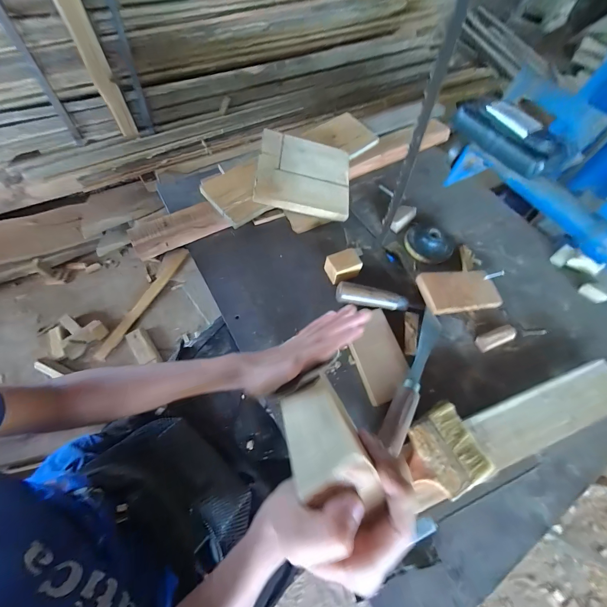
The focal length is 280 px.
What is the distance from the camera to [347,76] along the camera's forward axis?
4.646 feet

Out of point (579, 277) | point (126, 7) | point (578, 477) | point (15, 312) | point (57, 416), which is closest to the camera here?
point (57, 416)

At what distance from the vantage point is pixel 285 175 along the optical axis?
520mm

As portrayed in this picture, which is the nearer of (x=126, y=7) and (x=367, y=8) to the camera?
(x=126, y=7)

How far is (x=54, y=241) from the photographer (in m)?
1.290

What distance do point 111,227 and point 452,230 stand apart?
4.624 ft

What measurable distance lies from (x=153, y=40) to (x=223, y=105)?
32.2 cm

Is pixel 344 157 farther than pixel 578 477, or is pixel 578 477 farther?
pixel 344 157

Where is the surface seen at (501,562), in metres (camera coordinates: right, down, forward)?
(0.231, 0.303, 0.329)

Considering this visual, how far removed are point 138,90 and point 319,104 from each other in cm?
82.8

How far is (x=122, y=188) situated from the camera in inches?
61.16

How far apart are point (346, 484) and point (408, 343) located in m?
0.306

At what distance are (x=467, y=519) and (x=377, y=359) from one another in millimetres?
215

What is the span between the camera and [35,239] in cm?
129.1

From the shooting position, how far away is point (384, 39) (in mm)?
1324

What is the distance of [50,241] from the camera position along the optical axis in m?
1.286

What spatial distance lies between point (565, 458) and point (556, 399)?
0.254 ft

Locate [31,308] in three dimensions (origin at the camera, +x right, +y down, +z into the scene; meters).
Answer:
(-1.173, 0.023, 1.215)

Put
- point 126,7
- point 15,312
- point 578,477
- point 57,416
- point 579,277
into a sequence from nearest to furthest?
point 57,416
point 578,477
point 579,277
point 126,7
point 15,312

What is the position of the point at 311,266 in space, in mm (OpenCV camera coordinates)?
(15, -66, 507)

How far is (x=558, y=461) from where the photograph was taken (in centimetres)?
38.5

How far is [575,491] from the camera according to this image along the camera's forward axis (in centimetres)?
37.5

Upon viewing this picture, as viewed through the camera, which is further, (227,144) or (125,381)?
(227,144)
